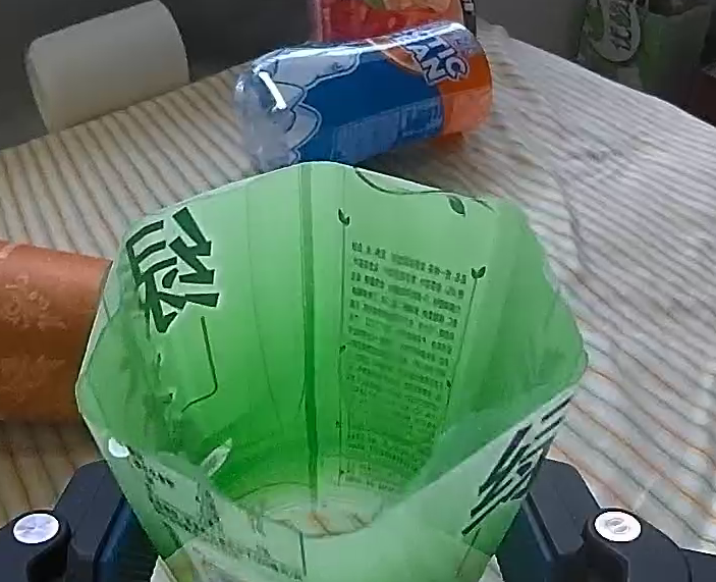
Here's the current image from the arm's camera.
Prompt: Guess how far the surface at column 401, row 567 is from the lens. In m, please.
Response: Estimated at 0.069 m.

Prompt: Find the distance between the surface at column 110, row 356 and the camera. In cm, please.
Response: Roughly 7.7 cm.

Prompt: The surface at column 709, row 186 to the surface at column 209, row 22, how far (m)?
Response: Best guess: 0.355 m.

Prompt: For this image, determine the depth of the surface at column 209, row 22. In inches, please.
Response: I'd say 16.6 in.

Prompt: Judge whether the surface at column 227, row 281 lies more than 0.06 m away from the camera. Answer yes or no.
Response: yes

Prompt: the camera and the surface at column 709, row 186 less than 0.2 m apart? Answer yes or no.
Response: no

